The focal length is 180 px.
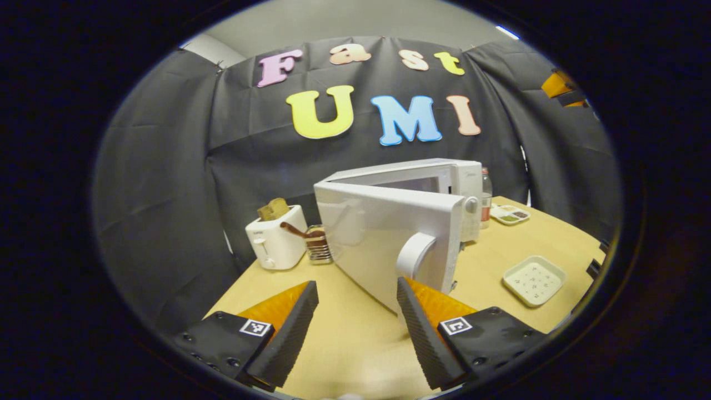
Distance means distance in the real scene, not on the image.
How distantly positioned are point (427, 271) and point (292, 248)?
460 millimetres

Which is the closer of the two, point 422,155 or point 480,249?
point 480,249

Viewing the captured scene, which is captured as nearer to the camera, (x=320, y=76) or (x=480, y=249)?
(x=480, y=249)

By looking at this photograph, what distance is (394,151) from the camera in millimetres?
867

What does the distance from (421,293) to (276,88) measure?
45.32 inches

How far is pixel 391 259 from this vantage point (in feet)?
0.757

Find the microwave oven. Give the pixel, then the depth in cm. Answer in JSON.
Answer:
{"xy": [422, 183], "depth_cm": 44.4}

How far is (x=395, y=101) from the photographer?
0.813 metres

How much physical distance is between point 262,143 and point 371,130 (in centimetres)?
56.4

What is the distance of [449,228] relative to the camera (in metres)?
0.140

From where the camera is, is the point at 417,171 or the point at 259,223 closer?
the point at 417,171

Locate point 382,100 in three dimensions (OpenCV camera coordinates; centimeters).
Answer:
(15.2, -62.7, 80.9)

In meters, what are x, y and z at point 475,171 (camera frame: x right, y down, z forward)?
(0.324, -0.096, 0.393)

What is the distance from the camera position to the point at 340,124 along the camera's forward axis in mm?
813

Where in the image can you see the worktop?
(355, 345)

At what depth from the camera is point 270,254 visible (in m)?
0.484

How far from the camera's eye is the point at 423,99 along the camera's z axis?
81.8 cm

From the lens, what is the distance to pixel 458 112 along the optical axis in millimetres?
828

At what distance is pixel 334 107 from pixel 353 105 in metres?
0.100
